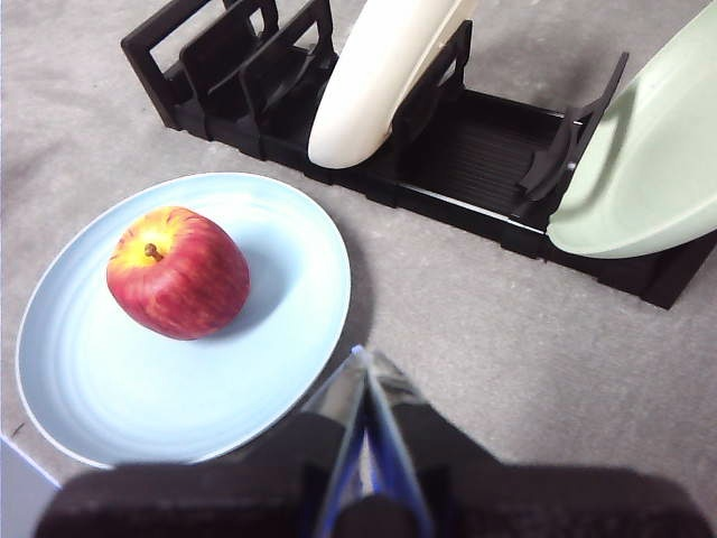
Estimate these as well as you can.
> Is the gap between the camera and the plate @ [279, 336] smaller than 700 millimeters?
yes
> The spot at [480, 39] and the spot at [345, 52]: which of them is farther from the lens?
the spot at [480, 39]
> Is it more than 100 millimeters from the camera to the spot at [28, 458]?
yes
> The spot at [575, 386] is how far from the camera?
269 millimeters
